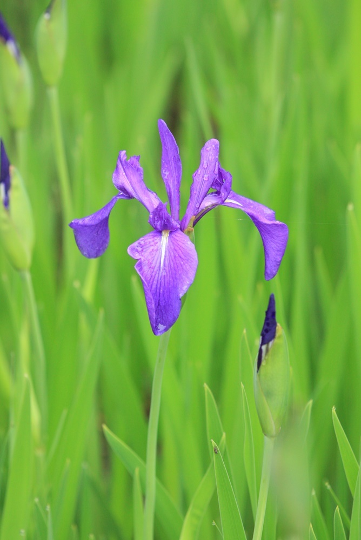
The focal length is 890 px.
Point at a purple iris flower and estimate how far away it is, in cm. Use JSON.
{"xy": [172, 231], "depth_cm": 38.7}
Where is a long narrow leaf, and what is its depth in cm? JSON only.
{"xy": [161, 493], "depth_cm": 49.1}
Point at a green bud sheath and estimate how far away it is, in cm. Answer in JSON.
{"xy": [273, 385], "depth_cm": 39.7}
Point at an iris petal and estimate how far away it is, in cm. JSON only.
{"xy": [165, 274], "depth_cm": 37.0}
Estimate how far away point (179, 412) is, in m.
0.549
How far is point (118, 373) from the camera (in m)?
0.568
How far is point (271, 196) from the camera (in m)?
0.676
